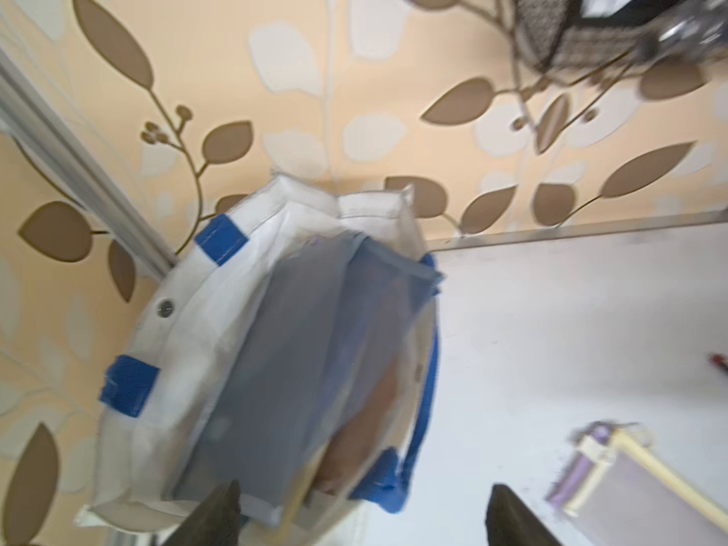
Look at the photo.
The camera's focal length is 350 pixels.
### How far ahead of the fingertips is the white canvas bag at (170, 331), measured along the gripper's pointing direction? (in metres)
About 0.198 m.

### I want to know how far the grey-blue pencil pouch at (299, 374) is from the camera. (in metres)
About 0.281 m.

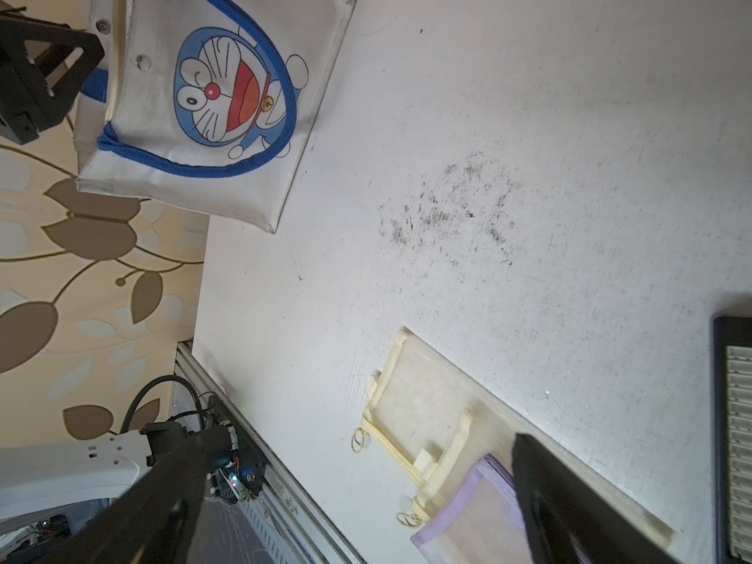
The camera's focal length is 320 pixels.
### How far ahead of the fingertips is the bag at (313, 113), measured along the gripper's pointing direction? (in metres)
About 0.430 m.

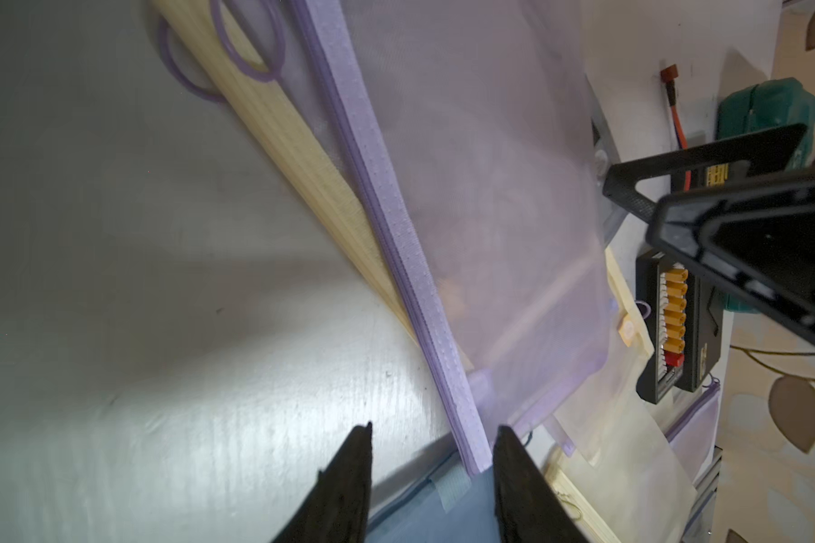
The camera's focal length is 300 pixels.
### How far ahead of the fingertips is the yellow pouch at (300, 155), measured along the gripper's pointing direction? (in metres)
About 0.058 m.

